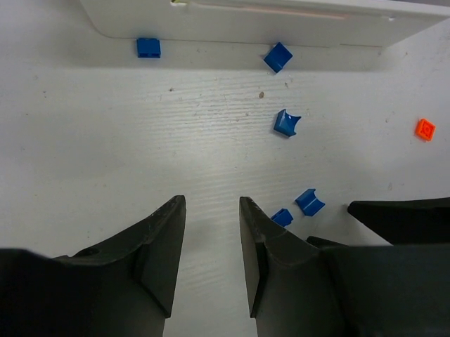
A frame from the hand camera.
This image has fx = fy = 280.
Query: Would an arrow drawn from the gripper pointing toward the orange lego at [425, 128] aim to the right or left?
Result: Right.
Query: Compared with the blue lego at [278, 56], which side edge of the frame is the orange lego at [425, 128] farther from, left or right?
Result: Left.
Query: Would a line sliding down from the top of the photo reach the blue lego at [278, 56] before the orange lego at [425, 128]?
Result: Yes.
